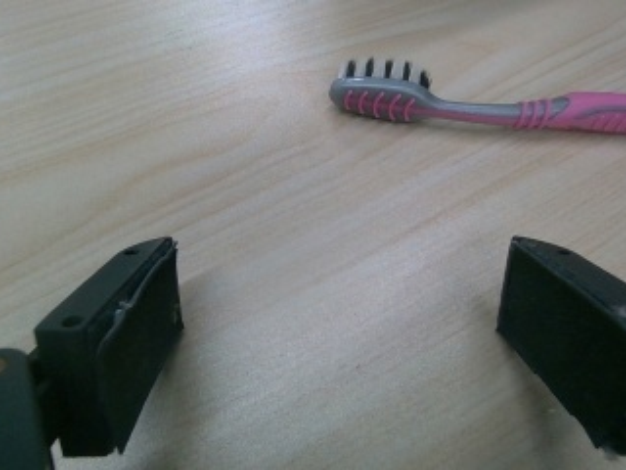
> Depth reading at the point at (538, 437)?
~0.095 m
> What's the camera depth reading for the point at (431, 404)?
~0.097 m
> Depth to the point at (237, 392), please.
~0.097 m
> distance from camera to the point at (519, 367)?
~0.102 m
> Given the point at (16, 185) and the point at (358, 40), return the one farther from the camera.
the point at (358, 40)
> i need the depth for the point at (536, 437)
~0.095 m
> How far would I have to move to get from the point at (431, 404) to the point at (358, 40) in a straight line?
~0.125 m
